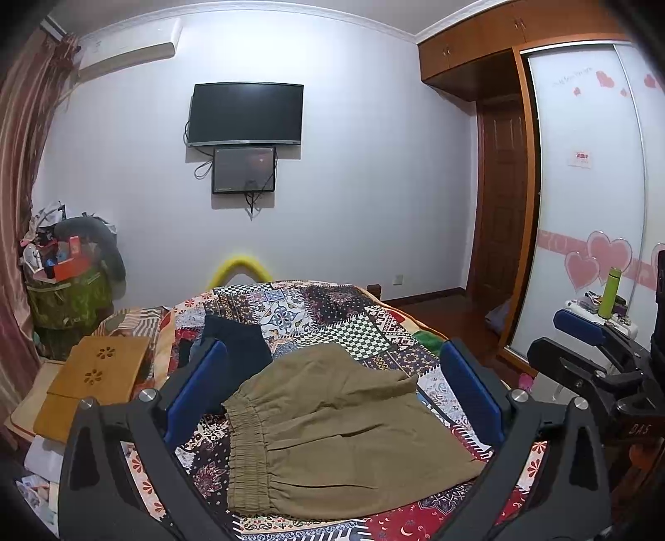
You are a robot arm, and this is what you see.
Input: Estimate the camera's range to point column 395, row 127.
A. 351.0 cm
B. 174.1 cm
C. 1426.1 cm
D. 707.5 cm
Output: B. 174.1 cm
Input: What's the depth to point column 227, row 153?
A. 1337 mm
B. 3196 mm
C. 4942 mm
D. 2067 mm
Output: A. 1337 mm
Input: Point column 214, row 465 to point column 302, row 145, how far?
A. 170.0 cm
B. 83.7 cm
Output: A. 170.0 cm
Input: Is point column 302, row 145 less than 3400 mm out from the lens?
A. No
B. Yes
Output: B. Yes
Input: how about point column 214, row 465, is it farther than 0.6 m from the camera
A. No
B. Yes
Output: A. No
